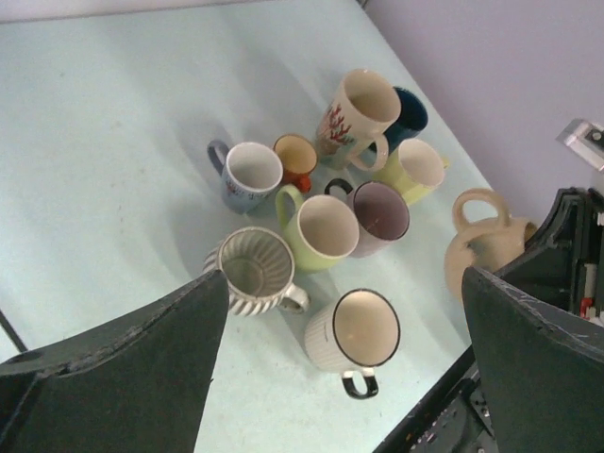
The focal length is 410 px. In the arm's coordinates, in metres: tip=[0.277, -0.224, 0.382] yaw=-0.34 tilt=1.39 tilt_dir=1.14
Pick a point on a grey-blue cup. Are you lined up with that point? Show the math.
Grey-blue cup: pixel (246, 164)
Where the gripper would land if lowered vertically: (196, 386)
Error right in the image ≈ 0.009 m
Error up in the image ≈ 0.254 m
Image right, in the arm's axes = (cos(yaw), sin(yaw)) = (cos(-0.34), sin(-0.34)) = (0.943, -0.333)
Image up, in the arm's axes = (-sin(yaw), cos(yaw)) = (0.333, 0.943)
Move = error right * image right + error up * image up = 0.009 * (0.943, -0.333) + 0.254 * (0.333, 0.943) = (0.093, 0.237) m
Target = tip + move = (0.277, -0.224) + (0.093, 0.237) = (0.370, 0.013) m
Distance to move = sqrt(0.093^2 + 0.237^2) = 0.255 m
Lined up (within 0.02 m)? 0.255 >= 0.02, so no
